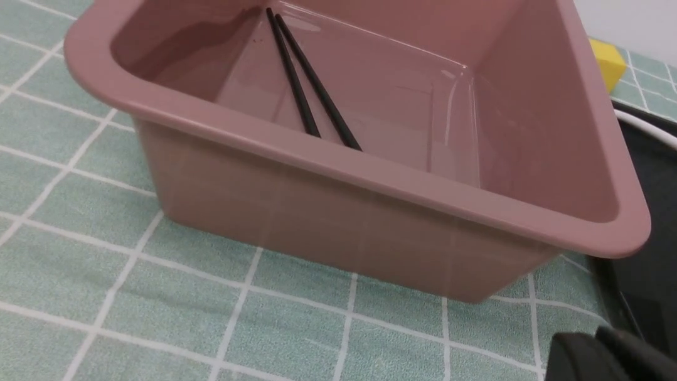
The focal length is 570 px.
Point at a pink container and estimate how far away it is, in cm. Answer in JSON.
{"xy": [452, 145], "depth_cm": 40.1}
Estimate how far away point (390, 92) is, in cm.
41.9
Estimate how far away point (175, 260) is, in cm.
26.4
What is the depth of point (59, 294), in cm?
23.4
